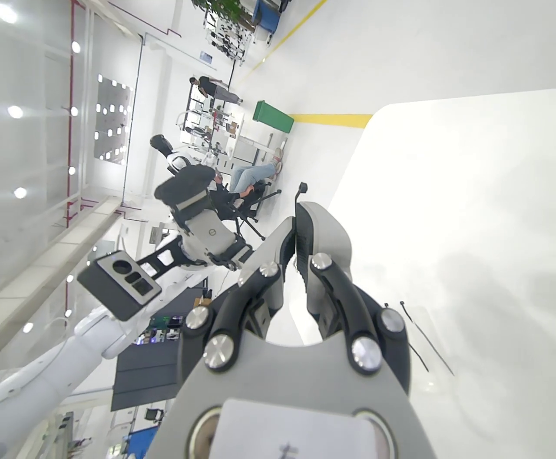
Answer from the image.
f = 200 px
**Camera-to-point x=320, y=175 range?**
I'd estimate 1.781 m.

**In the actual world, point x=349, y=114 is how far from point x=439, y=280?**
About 1.639 m.

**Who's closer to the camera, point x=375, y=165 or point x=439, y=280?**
That's point x=439, y=280.

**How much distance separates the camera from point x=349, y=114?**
Approximately 1.607 m.

